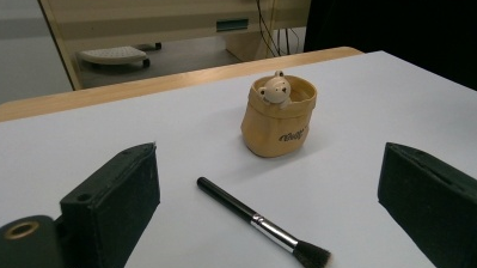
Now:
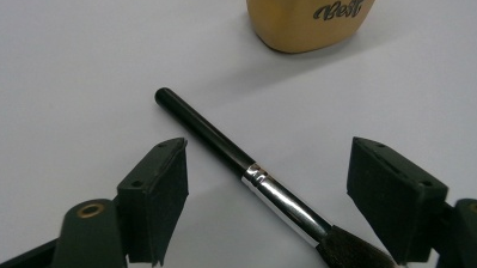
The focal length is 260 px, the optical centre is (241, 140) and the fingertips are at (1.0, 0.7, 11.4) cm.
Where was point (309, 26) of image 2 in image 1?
[277, 144]
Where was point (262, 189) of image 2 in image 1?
[262, 226]
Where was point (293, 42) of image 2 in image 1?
[269, 152]
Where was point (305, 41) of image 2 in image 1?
[275, 151]
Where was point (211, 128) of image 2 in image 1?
[231, 197]
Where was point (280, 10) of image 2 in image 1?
[262, 136]
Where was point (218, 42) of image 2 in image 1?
[226, 152]
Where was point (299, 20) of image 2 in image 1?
[271, 141]
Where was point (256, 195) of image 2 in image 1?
[258, 230]
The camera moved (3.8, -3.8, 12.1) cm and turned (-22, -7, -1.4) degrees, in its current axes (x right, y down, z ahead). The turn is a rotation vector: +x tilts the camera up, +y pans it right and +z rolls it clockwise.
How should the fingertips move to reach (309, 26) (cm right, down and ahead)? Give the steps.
Same point in image 1: (277, 144)
Lens distortion: small
Corrected for the turn = (277, 144) rotated by (22, 7, 1.4) degrees = (316, 40)
Shift in y = 40 − 26 = 14 px
Pixels from centre = 40 − 140 = -100 px
Depth = (focal length × move down − pixels from centre × move ahead) / shift = (260 × (-3.8) − (-100) × 12.1) / 14 = (-988 − (-1210)) / 14 = 222 / 14 = 15.9 cm
Right of the camera = (x − centre x) × depth / focal length = (309 − 241) × 15.9 / 260 = 4.2 cm
Down from the camera = (y − centre y) × depth / focal length = (26 − 140) × 15.9 / 260 = -7.0 cm
From the fingertips = (right, down, depth) − fingertips = (4.2, -7.0, 15.9) − (1.0, 0.7, 11.4) = (3.2, -7.7, 4.5) cm
If I closed now, would that point be between the fingertips? no
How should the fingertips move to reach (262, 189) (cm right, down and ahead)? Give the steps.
Same point in image 1: (262, 226)
Lens distortion: small
Corrected for the turn = (262, 226) rotated by (22, 7, 1.4) degrees = (292, 124)
Shift in y = 124 − 189 = -65 px
Pixels from centre = 124 − 140 = -16 px
Depth = (focal length × move down − pixels from centre × move ahead) / shift = (260 × (-3.8) − (-16) × 12.1) / (-65) = (-988 − (-193.6)) / (-65) = -794.4 / (-65) = 12.2 cm
Right of the camera = (x − centre x) × depth / focal length = (262 − 241) × 12.2 / 260 = 1.0 cm
Down from the camera = (y − centre y) × depth / focal length = (189 − 140) × 12.2 / 260 = 2.3 cm
From the fingertips = (right, down, depth) − fingertips = (1.0, 2.3, 12.2) − (1.0, 0.7, 11.4) = (0.0, 1.6, 0.8) cm
If I closed now, would that point be between the fingertips? maybe
